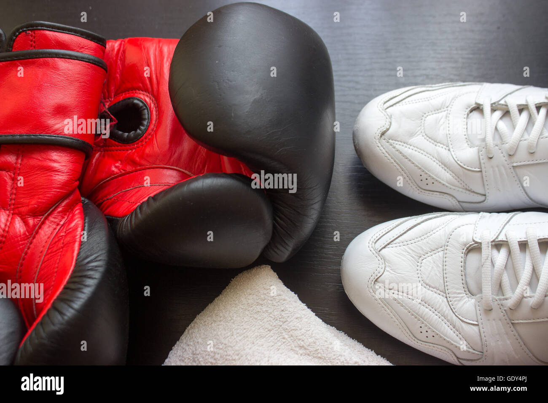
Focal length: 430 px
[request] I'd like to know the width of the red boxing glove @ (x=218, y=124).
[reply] Around 175 millimeters.
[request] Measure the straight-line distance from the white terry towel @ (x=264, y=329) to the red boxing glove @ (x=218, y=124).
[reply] Around 176 millimeters.
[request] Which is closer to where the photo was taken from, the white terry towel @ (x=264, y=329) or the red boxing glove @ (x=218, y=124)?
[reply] The red boxing glove.
